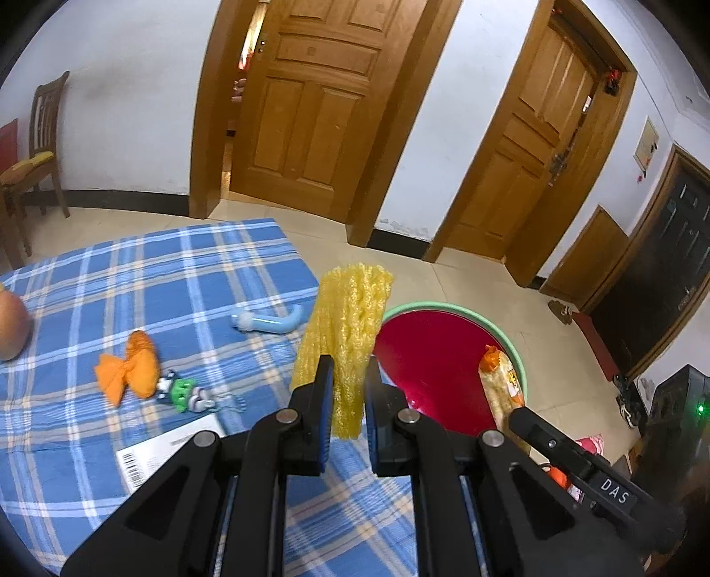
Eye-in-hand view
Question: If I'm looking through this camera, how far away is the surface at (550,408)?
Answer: 100.7 cm.

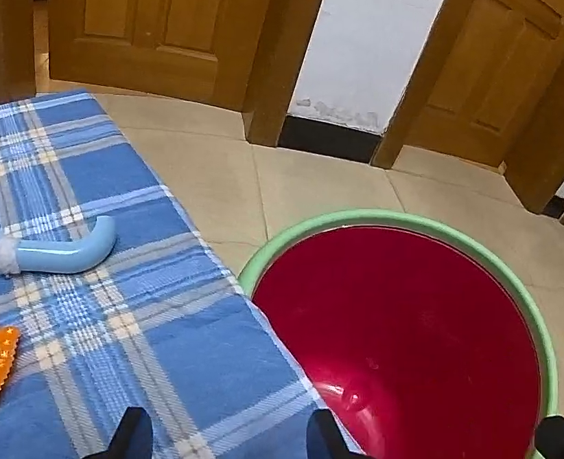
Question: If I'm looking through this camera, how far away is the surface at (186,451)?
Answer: 14.8 cm.

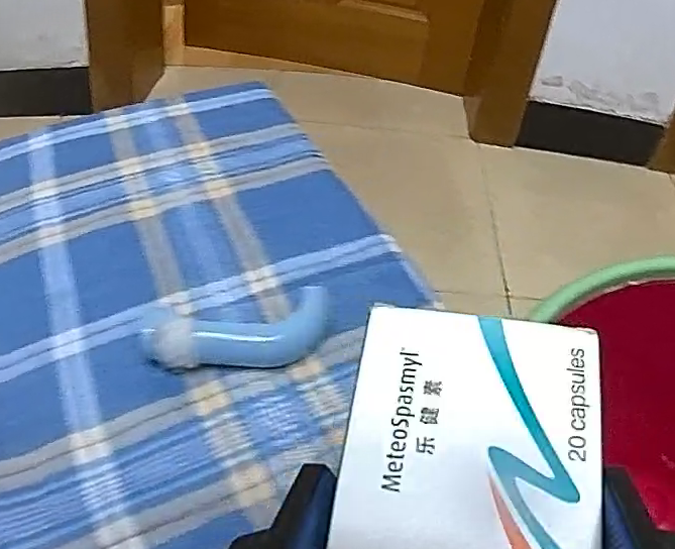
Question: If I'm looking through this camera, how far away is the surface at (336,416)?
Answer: 21.4 cm.

